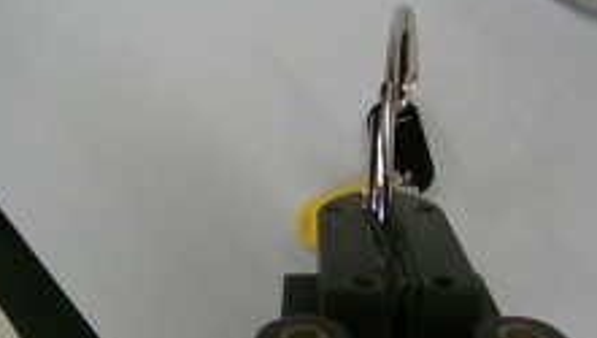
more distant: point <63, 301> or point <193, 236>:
Point <63, 301>.
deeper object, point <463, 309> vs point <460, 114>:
Point <460, 114>.
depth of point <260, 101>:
27.0 cm.
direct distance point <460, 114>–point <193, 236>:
13.3 cm.
